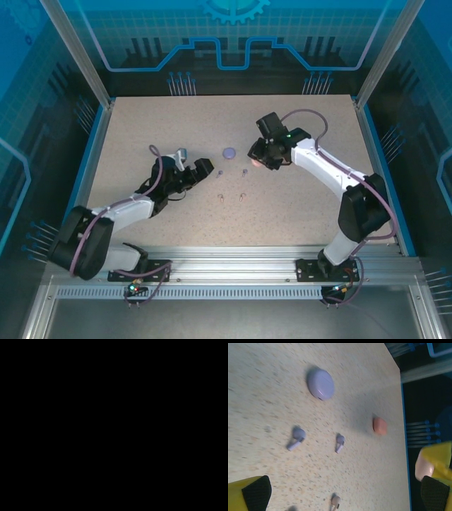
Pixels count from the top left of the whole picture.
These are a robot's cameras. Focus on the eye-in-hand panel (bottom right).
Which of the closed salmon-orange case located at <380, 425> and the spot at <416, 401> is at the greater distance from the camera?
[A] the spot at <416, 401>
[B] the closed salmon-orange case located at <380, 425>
A
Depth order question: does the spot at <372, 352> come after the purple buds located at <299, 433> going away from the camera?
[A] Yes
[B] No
A
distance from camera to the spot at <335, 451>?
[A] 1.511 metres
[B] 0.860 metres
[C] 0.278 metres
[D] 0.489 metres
C
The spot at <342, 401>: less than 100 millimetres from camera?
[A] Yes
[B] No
B
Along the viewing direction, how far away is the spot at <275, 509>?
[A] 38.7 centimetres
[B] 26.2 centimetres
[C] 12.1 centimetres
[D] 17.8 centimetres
D
